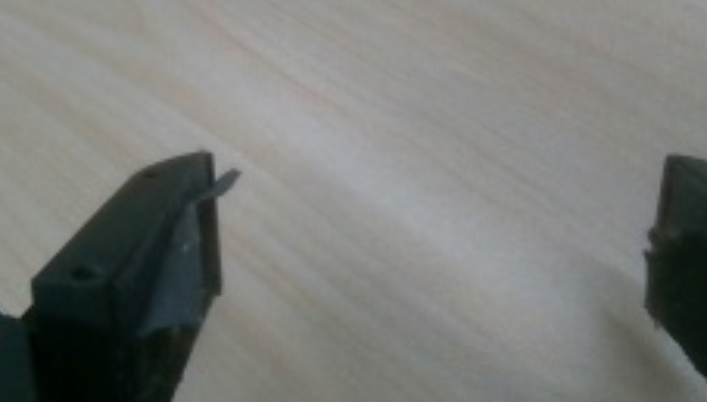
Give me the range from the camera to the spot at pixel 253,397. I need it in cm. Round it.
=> ~12 centimeters
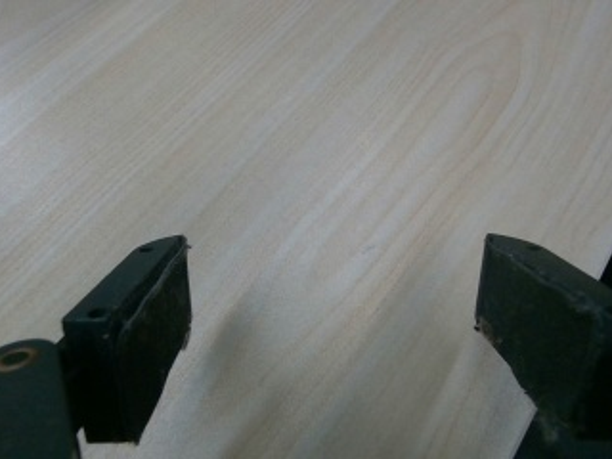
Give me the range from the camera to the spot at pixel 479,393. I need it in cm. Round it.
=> ~11 centimeters
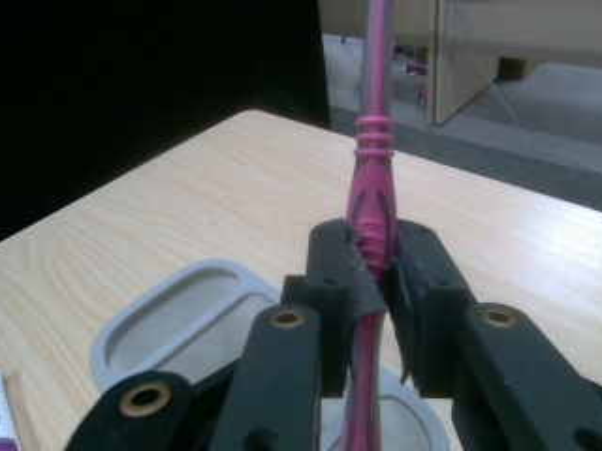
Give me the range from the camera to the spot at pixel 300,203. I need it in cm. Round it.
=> ~42 centimeters
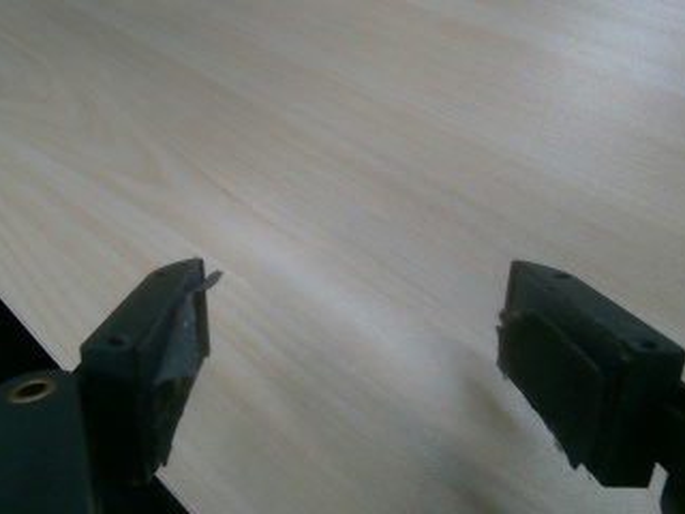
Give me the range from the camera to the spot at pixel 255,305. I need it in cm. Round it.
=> ~14 centimeters
